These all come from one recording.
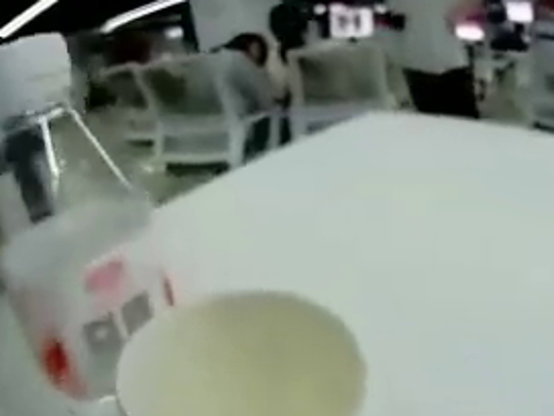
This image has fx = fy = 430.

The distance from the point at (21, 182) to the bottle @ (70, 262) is 28 mm.
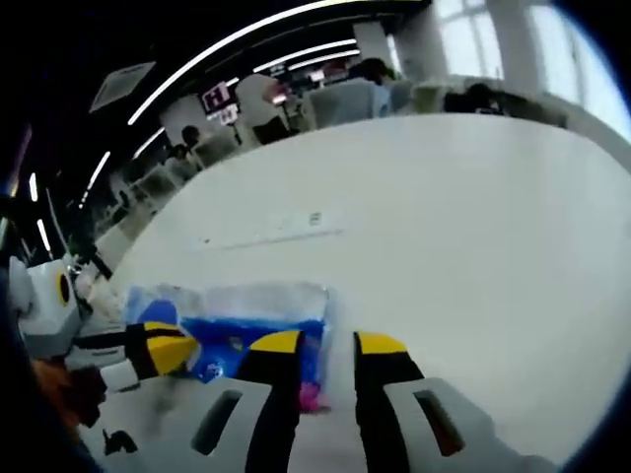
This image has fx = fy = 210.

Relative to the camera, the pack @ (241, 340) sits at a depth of 149 mm.
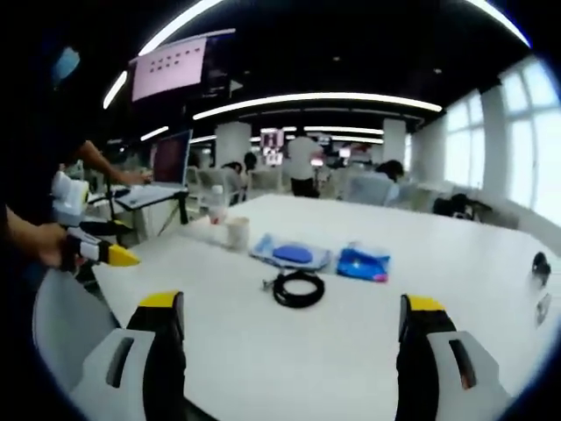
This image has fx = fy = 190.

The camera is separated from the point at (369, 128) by 5169 mm.
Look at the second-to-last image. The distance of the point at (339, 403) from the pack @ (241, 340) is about 93 mm.
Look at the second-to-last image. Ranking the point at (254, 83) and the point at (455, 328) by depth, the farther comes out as the point at (254, 83).
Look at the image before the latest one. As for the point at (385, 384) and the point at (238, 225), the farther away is the point at (238, 225).
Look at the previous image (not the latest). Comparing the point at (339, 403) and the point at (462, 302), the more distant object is the point at (462, 302).
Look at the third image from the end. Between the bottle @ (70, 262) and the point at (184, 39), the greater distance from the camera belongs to the point at (184, 39).
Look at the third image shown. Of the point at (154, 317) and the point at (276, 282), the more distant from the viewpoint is the point at (276, 282).
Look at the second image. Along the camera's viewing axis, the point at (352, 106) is 1123 mm out.
